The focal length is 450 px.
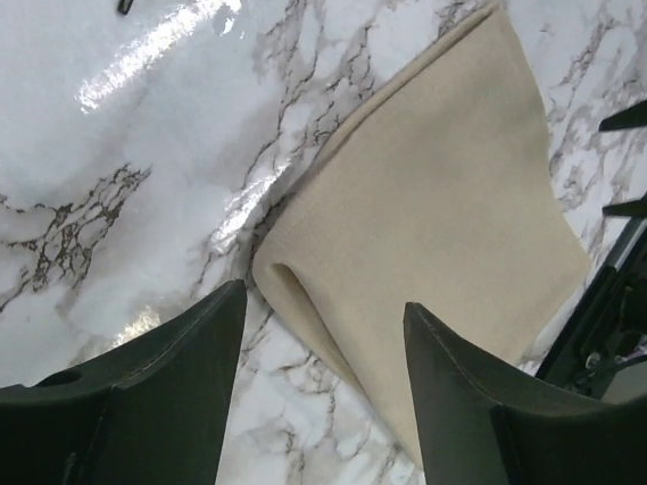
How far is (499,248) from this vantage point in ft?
1.181

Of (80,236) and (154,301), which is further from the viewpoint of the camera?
(154,301)

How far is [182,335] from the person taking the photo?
4.20 inches

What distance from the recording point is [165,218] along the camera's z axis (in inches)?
8.49

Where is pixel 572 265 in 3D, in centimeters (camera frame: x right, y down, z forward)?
(22.9, 2.1, 39.6)

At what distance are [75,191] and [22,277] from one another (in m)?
0.042

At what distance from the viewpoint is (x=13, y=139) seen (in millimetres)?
180

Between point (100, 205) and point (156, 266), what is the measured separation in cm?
3.7

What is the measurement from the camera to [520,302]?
1.224 feet

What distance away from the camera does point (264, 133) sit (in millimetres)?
236

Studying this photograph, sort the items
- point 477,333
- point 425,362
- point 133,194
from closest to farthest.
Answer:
point 425,362, point 133,194, point 477,333

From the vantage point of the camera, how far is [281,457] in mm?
274

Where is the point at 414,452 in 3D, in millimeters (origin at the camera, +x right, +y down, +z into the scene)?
(69, 159, 328)

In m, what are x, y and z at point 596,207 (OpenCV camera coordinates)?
(0.278, -0.036, 0.440)

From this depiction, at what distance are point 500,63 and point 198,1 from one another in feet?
0.701

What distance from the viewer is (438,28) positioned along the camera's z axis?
0.951 ft

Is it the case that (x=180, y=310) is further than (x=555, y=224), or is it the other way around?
(x=555, y=224)

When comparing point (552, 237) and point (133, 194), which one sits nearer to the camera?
point (133, 194)

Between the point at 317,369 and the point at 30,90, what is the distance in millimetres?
204

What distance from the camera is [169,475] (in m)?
0.085

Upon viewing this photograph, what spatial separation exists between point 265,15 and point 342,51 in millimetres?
49

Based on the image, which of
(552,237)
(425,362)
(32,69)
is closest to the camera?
(425,362)

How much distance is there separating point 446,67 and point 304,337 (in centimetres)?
19.7
